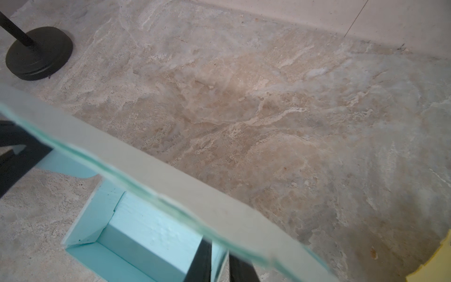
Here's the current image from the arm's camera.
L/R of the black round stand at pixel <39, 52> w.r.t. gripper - Left.
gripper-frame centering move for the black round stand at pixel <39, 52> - Left 323 millimeters, then up 111 millimeters.
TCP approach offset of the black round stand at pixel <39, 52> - 280 millimeters.
